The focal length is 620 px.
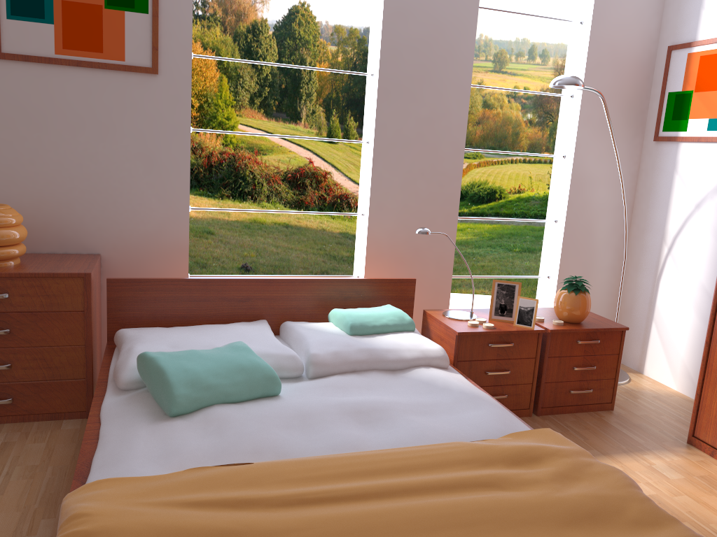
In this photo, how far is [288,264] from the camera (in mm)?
5282

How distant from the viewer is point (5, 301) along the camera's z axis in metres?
2.40

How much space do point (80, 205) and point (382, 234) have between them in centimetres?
145

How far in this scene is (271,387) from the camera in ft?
7.04

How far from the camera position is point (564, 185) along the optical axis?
141 inches

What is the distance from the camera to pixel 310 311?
2945 mm

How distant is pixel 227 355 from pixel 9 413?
102 cm

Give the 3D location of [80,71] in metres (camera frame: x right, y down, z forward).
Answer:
(-1.20, -0.85, 2.67)

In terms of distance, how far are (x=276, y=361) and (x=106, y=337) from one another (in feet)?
3.43

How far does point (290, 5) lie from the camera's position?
4.87 meters

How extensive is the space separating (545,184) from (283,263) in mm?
2353

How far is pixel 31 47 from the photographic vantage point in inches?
102

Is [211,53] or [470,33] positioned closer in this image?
[470,33]

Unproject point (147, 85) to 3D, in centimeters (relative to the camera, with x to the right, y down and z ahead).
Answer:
(-94, -82, 277)

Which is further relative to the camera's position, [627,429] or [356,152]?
[356,152]

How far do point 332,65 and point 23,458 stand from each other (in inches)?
149

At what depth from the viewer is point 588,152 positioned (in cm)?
352

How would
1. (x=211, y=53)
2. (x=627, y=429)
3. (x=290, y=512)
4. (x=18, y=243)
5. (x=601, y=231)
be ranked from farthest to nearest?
(x=211, y=53)
(x=601, y=231)
(x=627, y=429)
(x=18, y=243)
(x=290, y=512)

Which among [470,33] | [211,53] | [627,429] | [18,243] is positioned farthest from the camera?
[211,53]

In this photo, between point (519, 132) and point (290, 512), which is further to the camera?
point (519, 132)

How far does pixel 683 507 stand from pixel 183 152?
98.2 inches

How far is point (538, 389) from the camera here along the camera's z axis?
291cm

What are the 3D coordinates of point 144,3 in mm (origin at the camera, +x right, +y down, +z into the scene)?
(-927, -1149, 2692)
